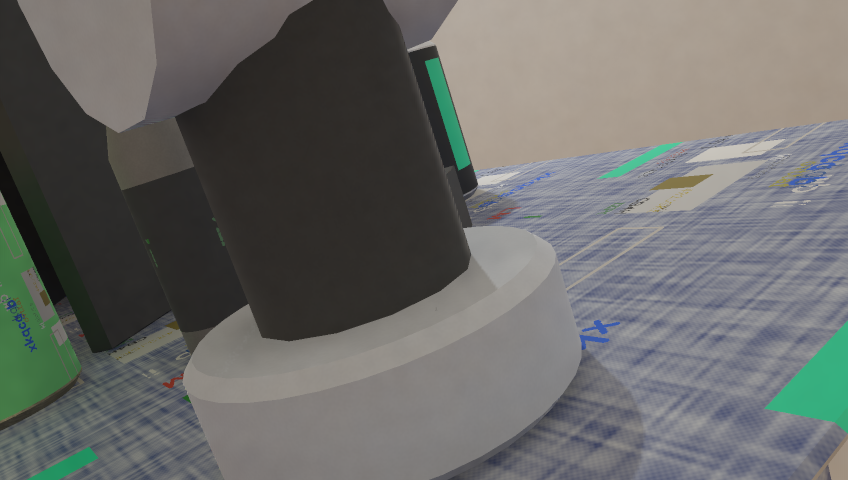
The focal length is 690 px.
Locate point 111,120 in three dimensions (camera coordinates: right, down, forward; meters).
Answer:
(-0.074, -0.028, 0.162)

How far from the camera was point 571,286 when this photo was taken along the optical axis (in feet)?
0.81

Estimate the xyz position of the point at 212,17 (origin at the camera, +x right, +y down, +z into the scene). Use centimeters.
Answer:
(-4.2, -4.4, 13.6)

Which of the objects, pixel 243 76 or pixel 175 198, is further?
pixel 175 198

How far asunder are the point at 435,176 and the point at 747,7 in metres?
2.60

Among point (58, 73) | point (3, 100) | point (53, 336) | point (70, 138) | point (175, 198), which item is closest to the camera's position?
point (58, 73)

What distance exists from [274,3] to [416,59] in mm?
309

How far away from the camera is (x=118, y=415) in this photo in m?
0.27

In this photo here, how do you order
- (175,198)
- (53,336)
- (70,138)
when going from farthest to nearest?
(70,138), (53,336), (175,198)

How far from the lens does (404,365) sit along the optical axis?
144 millimetres

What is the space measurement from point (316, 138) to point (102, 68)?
50 mm

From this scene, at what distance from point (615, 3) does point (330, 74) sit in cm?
266.8

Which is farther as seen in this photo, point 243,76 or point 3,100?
point 3,100

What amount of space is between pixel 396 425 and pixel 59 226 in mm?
281

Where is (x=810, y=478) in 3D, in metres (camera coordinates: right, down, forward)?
(0.069, 0.042, 0.122)

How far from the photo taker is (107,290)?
37.5cm

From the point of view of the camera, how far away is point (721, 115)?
253.8 cm

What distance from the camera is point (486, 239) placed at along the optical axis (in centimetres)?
20.6

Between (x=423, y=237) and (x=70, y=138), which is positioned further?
(x=70, y=138)

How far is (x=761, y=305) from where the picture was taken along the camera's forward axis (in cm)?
18.7

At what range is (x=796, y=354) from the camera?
15.9 centimetres

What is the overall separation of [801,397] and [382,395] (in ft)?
0.28

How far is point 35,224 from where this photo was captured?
1.172 feet
